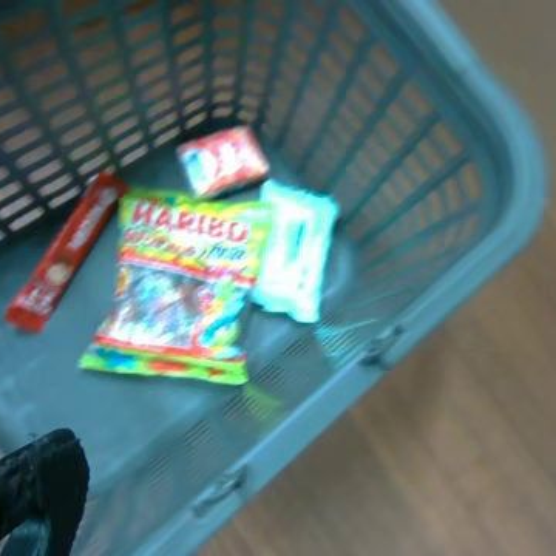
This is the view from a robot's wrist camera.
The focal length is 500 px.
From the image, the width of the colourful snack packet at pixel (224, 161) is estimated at 0.076 m.
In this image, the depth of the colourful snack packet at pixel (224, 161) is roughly 0.491 m.
